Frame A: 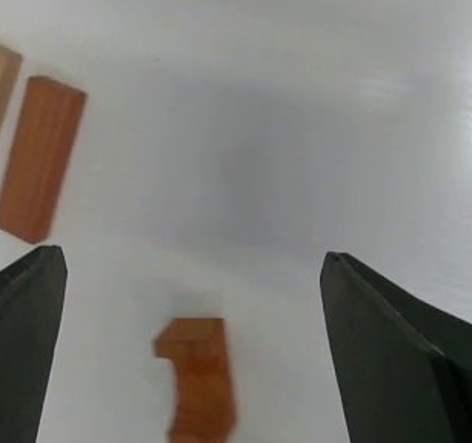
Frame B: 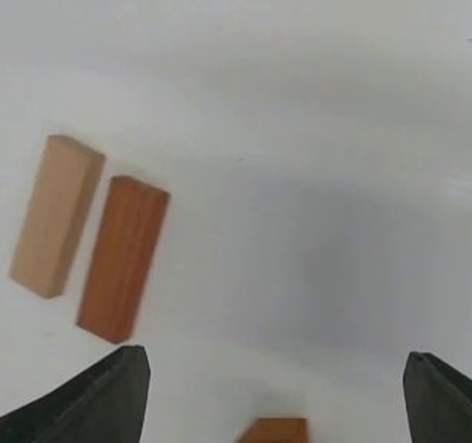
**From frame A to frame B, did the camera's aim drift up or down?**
up

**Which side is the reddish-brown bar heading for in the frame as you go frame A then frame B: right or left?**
right

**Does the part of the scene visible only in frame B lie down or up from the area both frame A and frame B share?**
up

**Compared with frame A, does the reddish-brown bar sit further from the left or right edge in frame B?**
left

